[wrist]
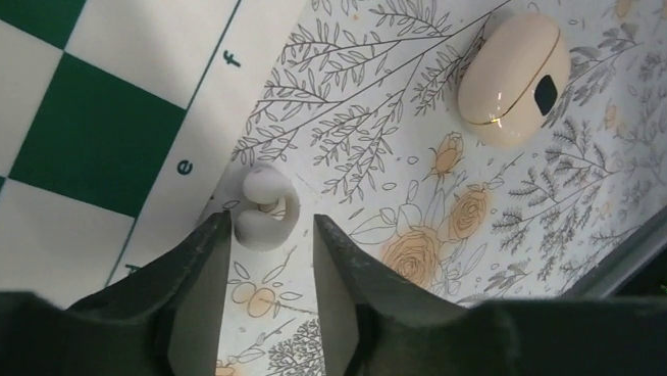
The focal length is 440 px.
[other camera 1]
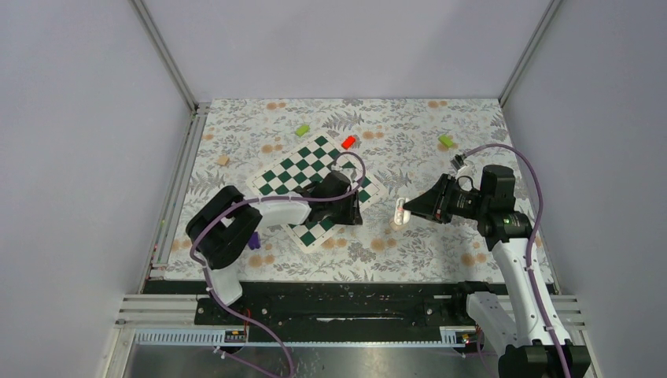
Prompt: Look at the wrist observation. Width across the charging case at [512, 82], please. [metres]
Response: 0.053

